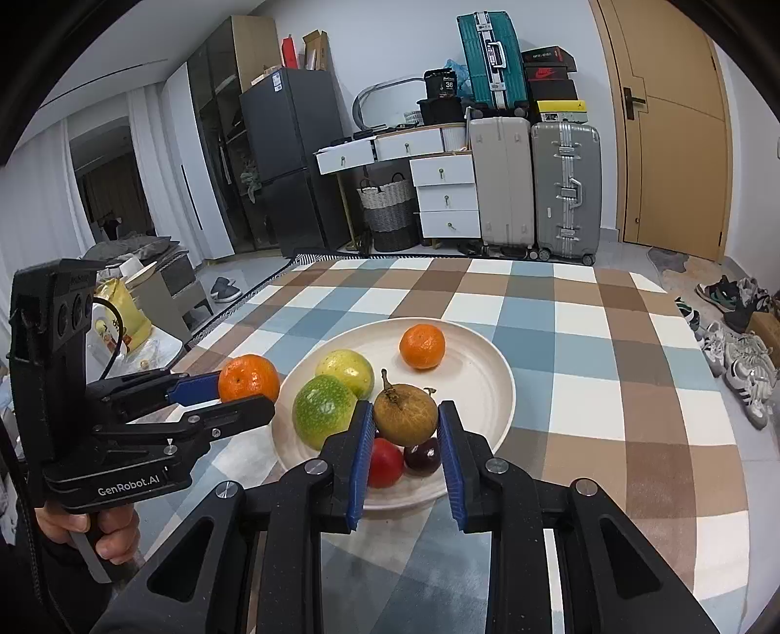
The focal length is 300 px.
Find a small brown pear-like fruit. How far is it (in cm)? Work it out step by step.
Pixel: (404, 412)
Opposite edges: (375, 399), (434, 431)
Apparent size = √((434 − 375)² + (431 − 399)²) = 67 px
True size ≈ 2.6 cm
Distance = focal length × true size / apparent size = 300 × 2.6 / 67 = 11.6 cm
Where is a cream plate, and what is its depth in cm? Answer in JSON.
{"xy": [472, 375], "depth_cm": 25.4}
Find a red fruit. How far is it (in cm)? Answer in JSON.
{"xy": [385, 469], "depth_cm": 17.3}
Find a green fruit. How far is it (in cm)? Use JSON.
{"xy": [323, 406], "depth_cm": 18.1}
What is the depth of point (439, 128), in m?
1.266
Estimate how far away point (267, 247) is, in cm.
243.6
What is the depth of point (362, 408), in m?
0.112
